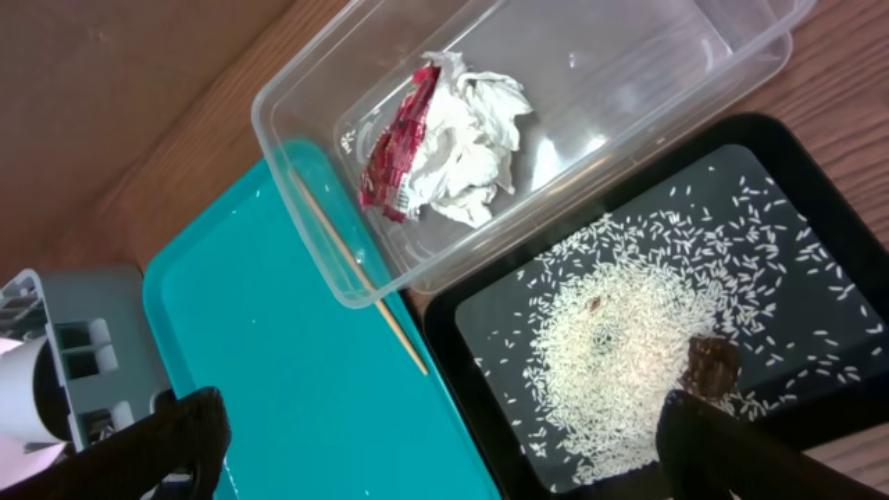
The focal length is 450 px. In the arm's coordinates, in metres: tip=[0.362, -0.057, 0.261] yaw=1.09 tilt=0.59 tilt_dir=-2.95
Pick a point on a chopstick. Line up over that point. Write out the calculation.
Chopstick: at (297, 181)
Where the gripper would land: (577, 302)
Gap right in the picture ≈ -0.190 m
Gap up in the picture ≈ 0.088 m
Picture right, in the arm's axes = (cos(yaw), sin(yaw)) = (cos(1.09), sin(1.09)) = (0.462, 0.887)
Picture up, in the arm's axes = (-sin(yaw), cos(yaw)) = (-0.887, 0.462)
Move = gap right × picture right + gap up × picture up = -0.190 × (0.462, 0.887) + 0.088 × (-0.887, 0.462) = (-0.166, -0.128) m
Target = tip + move = (0.362, -0.057) + (-0.166, -0.128) = (0.196, -0.185) m
Length of the move = √((-0.166)² + (-0.128)²) = 0.210 m
Lined up to begin with (within 0.02 m)? 0.210 ≥ 0.02, so no
